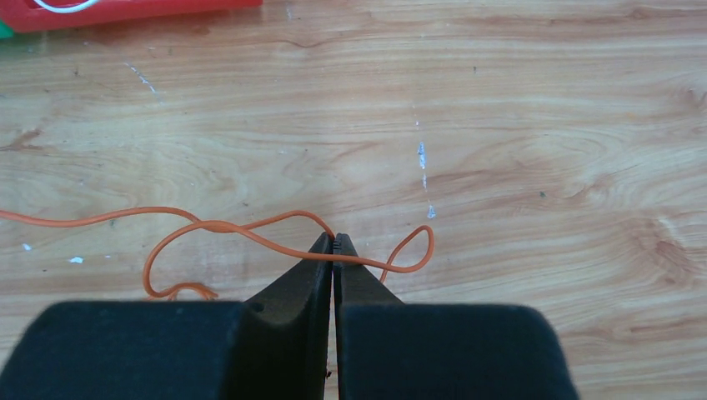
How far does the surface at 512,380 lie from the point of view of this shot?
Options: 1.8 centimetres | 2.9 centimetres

2.9 centimetres

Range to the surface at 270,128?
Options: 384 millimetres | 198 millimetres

198 millimetres

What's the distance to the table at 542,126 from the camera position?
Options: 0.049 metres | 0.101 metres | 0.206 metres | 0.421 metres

0.206 metres

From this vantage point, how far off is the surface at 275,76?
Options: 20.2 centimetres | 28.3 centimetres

20.2 centimetres

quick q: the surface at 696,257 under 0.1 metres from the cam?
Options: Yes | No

No

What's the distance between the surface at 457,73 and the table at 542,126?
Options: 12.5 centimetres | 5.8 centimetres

5.8 centimetres

